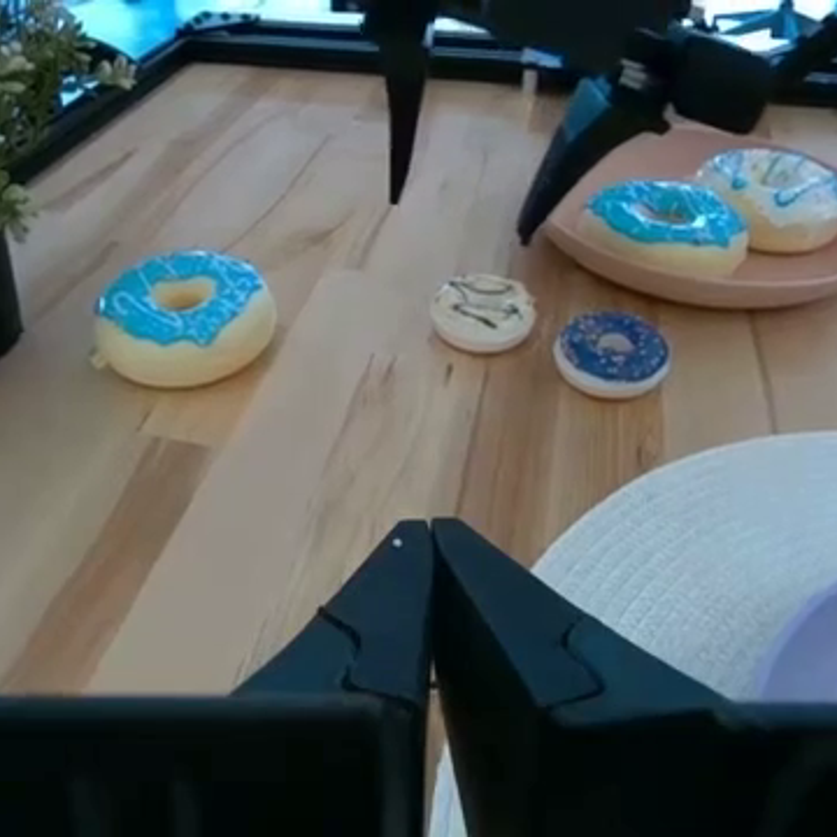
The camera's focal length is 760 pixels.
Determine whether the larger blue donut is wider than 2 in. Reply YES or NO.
YES
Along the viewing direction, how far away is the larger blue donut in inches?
12.8 in
